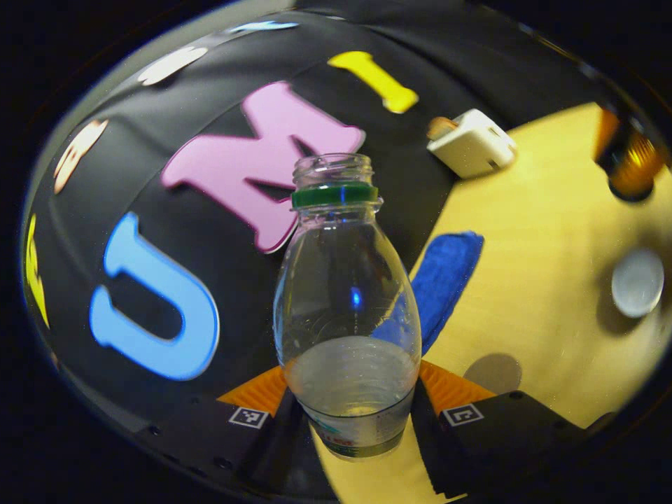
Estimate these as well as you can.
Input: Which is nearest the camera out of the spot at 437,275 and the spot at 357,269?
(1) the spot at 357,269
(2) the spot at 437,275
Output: 1
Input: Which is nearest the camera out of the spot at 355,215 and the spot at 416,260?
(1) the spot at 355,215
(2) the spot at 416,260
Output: 1
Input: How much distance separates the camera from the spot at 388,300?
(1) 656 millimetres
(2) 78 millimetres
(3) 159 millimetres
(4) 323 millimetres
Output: 2
